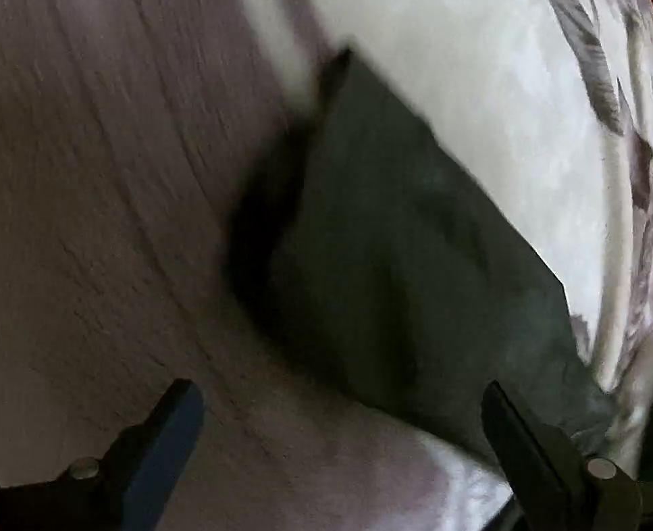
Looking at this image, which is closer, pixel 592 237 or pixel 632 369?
pixel 592 237

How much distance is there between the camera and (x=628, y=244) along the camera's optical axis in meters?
0.378

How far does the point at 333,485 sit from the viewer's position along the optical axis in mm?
172

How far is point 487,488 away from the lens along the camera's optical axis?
0.264m

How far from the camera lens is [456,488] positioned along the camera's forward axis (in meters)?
0.236

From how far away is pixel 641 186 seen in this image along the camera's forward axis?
1.417 feet

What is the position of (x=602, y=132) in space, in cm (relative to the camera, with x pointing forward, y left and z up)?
(31.4, -25.6, 12.4)

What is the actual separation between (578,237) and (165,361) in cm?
31.5

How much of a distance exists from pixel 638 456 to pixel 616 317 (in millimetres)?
391

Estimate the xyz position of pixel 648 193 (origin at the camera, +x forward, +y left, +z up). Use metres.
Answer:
(0.458, -0.457, 0.102)

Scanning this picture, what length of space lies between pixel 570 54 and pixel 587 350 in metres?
0.288

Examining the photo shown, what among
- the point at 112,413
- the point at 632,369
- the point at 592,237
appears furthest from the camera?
the point at 632,369

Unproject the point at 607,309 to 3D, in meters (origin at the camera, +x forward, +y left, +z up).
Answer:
(0.374, -0.301, -0.048)

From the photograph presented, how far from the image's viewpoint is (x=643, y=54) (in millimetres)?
486

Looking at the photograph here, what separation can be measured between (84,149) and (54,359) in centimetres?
6.3

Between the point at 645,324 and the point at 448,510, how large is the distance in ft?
2.204

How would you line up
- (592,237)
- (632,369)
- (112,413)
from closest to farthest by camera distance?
1. (112,413)
2. (592,237)
3. (632,369)

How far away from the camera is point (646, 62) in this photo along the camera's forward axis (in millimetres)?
498

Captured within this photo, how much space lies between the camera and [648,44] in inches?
20.98

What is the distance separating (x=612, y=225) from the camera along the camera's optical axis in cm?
35.3

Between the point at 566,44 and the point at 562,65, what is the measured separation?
2.9cm

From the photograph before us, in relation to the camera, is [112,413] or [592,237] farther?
[592,237]
